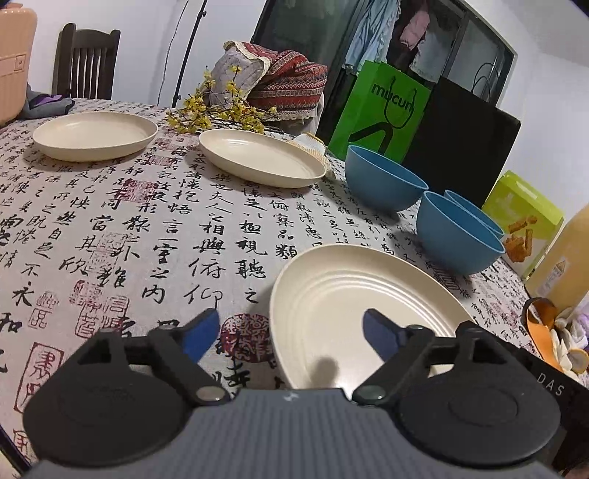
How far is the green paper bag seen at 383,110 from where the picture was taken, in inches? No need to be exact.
23
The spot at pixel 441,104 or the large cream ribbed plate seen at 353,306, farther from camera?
spot at pixel 441,104
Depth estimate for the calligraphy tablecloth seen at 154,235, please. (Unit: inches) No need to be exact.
8
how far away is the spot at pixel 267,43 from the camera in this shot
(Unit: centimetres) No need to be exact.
162
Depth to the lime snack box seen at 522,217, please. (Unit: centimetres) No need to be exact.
50
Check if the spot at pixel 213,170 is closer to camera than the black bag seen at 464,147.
yes
